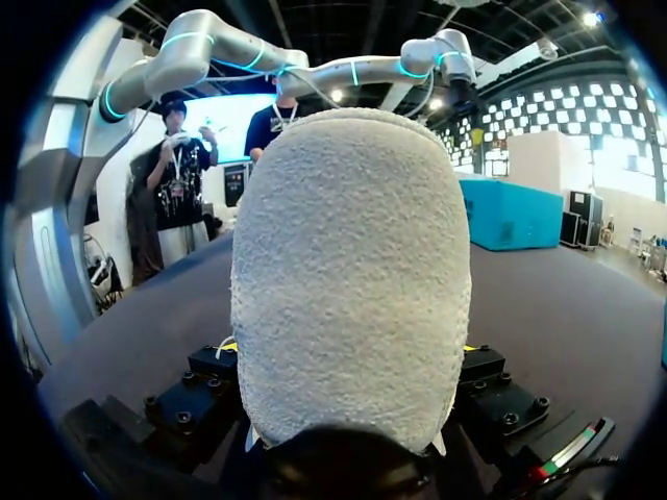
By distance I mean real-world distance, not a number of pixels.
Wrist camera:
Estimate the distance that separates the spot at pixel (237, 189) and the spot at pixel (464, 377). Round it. Close to 197 inches.
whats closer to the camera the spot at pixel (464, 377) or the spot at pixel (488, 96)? The spot at pixel (464, 377) is closest.
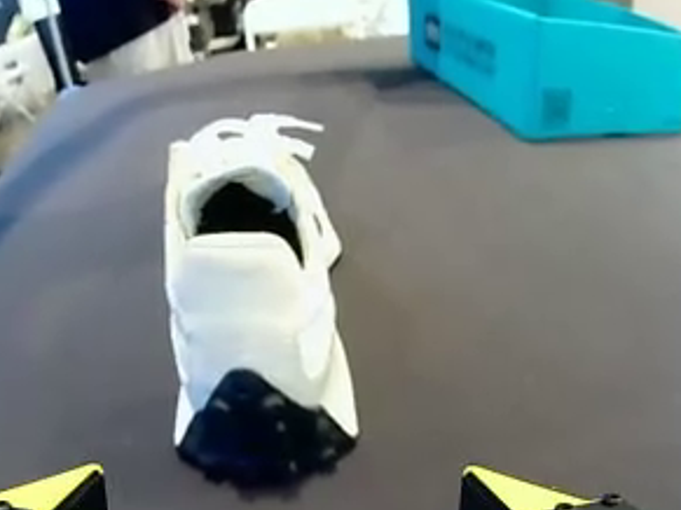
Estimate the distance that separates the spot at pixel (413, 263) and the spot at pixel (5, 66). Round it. Close to 181 inches.
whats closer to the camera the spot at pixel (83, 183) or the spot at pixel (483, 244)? The spot at pixel (483, 244) is closest.
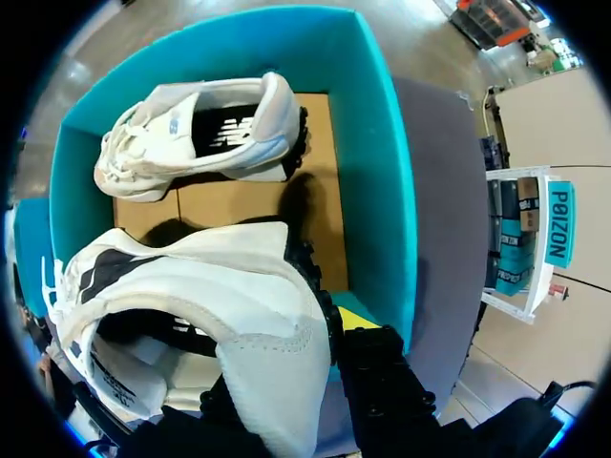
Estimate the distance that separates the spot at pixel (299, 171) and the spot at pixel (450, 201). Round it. Close to 10 inches.
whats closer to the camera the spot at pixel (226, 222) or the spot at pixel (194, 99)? The spot at pixel (194, 99) is closest.
